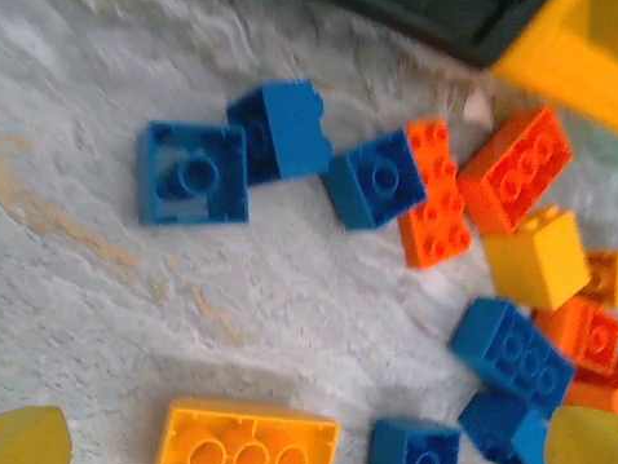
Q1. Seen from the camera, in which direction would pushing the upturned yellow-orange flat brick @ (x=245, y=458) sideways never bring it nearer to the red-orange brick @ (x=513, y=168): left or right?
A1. left

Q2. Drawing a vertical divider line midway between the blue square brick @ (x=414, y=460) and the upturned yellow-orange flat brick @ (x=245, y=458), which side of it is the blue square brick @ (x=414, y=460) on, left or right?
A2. right

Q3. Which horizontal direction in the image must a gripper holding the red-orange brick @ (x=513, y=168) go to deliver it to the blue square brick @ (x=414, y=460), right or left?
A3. left

